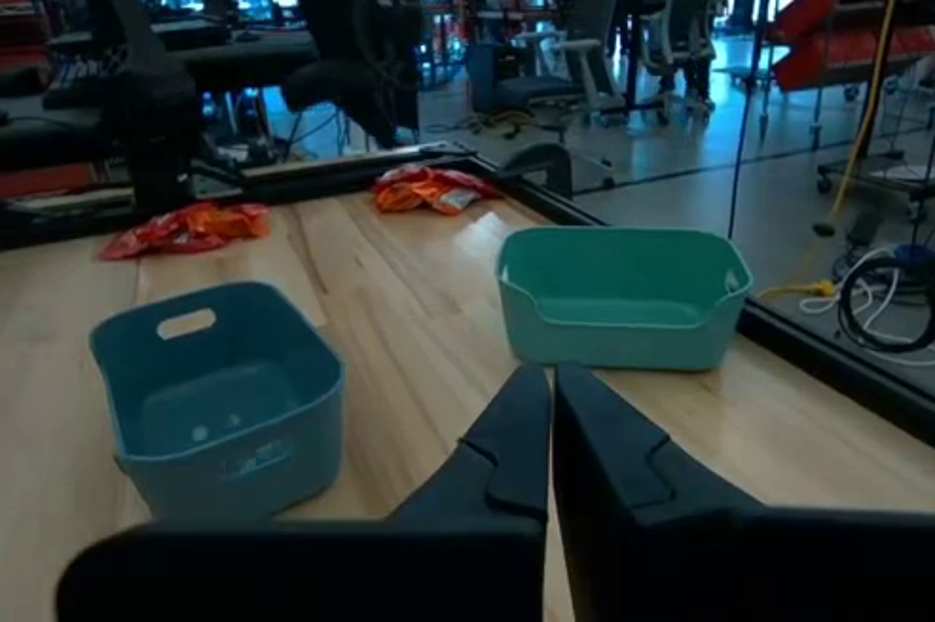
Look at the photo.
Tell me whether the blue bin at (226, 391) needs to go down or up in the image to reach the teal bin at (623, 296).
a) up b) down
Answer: a
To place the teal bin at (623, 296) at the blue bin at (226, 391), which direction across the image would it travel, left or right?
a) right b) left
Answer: b
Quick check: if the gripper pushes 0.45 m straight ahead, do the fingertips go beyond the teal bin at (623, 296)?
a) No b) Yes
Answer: b
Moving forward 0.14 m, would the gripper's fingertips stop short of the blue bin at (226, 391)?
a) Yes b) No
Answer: a
